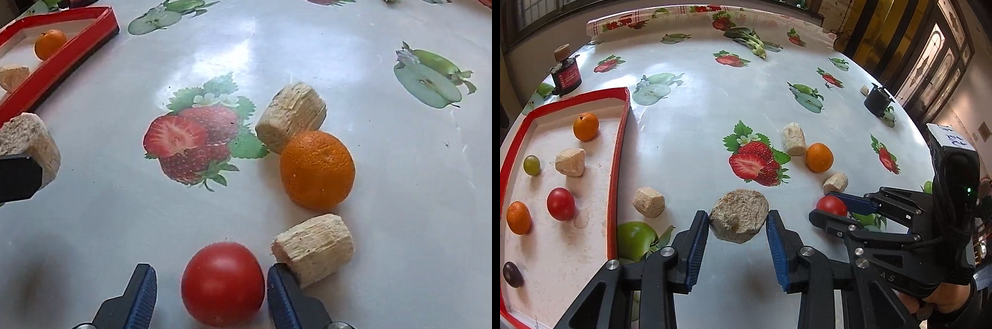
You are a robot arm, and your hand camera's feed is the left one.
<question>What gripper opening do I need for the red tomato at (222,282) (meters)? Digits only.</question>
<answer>0.030</answer>
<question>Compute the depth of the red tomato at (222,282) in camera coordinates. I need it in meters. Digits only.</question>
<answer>0.102</answer>
